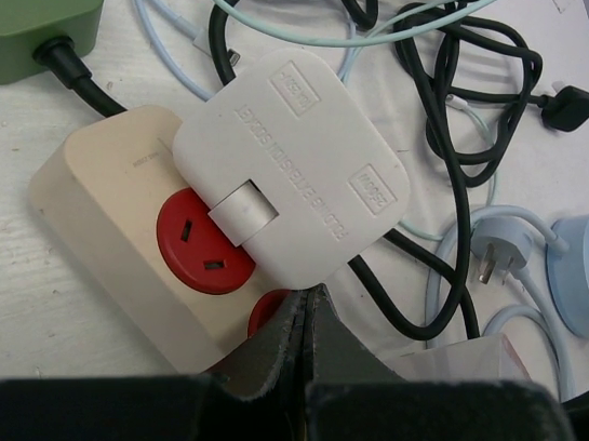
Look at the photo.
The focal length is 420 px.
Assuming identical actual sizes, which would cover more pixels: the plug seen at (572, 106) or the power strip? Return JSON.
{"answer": "the power strip"}

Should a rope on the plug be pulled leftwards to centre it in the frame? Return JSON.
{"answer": "yes"}

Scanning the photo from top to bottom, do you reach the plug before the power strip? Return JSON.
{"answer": "yes"}

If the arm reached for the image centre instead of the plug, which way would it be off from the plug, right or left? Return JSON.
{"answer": "left"}

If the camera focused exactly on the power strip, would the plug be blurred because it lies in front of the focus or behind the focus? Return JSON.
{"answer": "behind the focus"}

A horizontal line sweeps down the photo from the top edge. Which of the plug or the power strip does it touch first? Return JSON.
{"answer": "the plug"}

